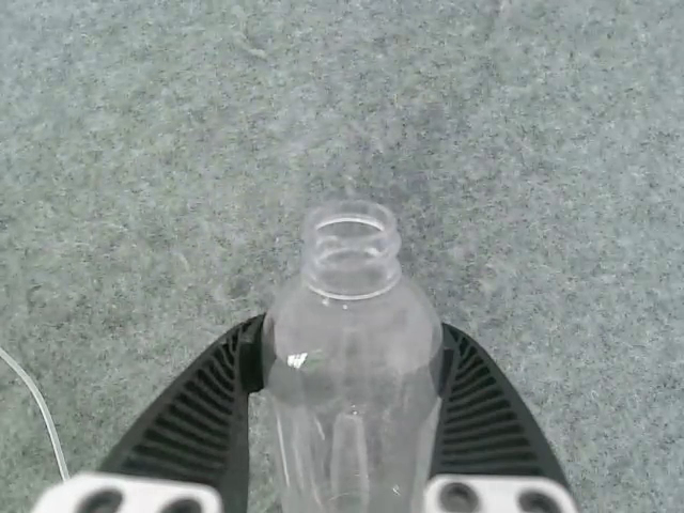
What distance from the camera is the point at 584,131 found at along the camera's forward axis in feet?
0.966

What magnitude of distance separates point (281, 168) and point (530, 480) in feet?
0.793

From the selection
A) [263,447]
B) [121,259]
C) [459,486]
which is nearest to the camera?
[459,486]

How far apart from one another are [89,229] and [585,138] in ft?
0.983

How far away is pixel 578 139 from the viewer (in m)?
0.293

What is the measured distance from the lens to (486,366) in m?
0.110

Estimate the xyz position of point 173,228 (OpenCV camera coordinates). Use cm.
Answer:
(-10.4, -1.7, 28.1)

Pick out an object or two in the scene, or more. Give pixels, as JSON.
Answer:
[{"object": "clear open-necked bottle", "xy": [352, 310]}]

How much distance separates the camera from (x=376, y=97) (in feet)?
1.001

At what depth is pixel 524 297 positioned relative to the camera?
264 mm

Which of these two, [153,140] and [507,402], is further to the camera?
[153,140]

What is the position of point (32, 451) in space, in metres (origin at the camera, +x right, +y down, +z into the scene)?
(-0.162, 0.098, 0.244)

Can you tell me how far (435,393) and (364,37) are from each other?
27.0 centimetres

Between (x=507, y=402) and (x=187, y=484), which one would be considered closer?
(x=187, y=484)

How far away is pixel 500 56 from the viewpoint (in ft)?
1.025

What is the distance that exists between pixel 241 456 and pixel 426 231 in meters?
0.200

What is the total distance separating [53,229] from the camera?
0.929 feet

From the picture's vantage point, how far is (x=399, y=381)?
0.116 metres
